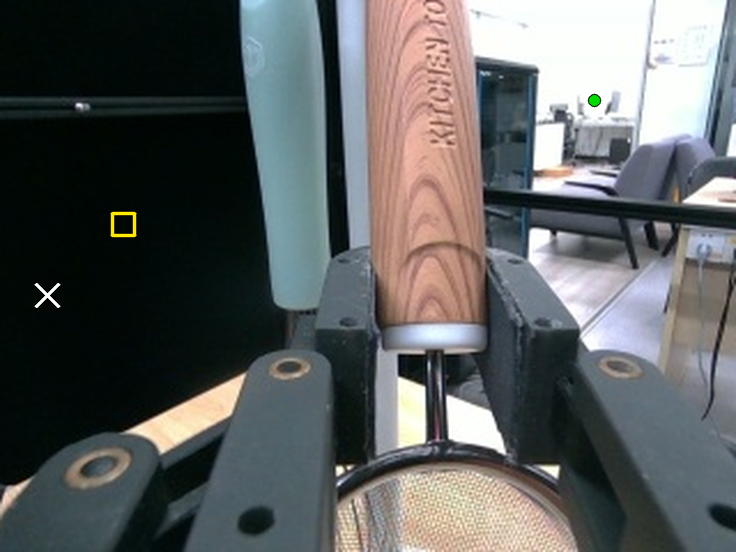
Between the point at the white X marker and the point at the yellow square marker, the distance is 22 cm.
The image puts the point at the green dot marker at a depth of 450 cm.
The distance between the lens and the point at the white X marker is 112 cm.
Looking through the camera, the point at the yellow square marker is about 119 cm away.
